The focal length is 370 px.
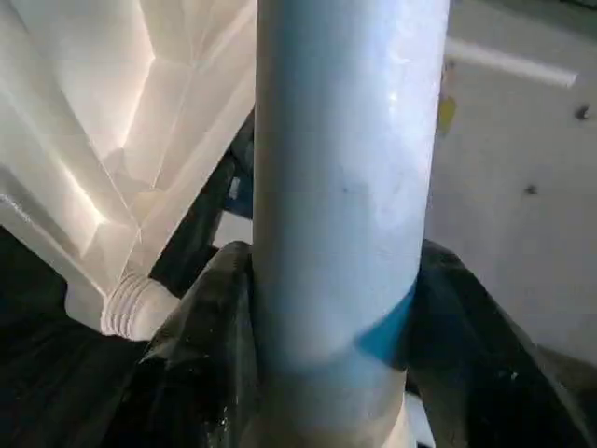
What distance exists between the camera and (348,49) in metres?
0.07

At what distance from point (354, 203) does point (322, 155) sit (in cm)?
1.1

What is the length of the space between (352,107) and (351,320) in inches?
1.67

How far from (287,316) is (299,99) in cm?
4.4

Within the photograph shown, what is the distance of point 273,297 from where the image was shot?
8.0 cm

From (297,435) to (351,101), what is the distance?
0.243ft

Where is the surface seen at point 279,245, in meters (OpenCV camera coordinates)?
(-0.004, 0.004, 0.078)

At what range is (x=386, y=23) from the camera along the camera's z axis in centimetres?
6.6

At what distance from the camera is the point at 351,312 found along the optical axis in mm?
76

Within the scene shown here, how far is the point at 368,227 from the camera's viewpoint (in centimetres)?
7.3

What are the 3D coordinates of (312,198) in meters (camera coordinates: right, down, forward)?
(0.003, -0.006, 0.072)

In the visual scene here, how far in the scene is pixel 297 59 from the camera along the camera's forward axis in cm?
6.9

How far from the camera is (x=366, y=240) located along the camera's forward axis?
0.240ft

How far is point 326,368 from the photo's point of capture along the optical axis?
0.08 meters

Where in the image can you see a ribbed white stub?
(136, 307)
